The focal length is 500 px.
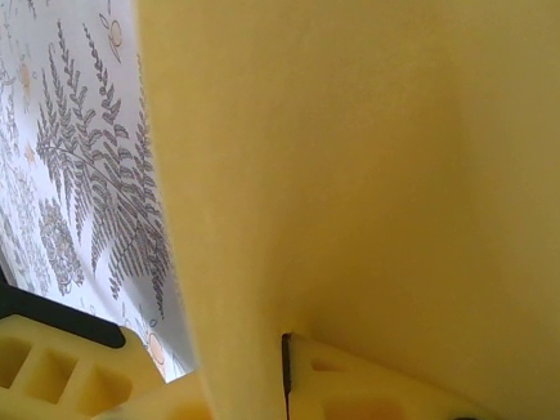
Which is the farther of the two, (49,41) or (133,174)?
(49,41)

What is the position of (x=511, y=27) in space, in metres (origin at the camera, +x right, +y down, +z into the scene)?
(0.026, -0.020, 0.054)

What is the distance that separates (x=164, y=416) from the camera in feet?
0.219

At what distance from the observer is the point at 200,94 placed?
0.084m

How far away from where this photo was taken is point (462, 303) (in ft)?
0.224

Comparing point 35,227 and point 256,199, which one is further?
point 35,227

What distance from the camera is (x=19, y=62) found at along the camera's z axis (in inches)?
9.54

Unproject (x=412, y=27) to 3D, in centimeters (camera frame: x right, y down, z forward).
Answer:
(1.7, -2.4, 6.4)

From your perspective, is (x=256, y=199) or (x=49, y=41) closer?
(x=256, y=199)

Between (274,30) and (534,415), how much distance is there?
2.50 inches

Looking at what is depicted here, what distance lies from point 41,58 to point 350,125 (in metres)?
0.184

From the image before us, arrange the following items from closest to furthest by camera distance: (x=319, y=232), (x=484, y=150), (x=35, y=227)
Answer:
(x=484, y=150)
(x=319, y=232)
(x=35, y=227)

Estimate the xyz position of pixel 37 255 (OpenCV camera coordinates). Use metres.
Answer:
(-0.145, 0.027, 0.303)

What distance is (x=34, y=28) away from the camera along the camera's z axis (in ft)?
0.690

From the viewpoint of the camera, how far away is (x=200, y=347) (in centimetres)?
7.8

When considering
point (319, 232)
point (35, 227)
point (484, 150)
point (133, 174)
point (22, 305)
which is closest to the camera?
point (484, 150)

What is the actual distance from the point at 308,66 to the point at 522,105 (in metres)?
0.032

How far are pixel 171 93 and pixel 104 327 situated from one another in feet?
0.207

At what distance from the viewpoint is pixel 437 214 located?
6.8cm

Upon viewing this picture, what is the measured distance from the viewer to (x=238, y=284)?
8.4 cm

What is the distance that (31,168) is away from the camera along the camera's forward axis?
10.56 inches

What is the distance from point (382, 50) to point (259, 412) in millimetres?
51
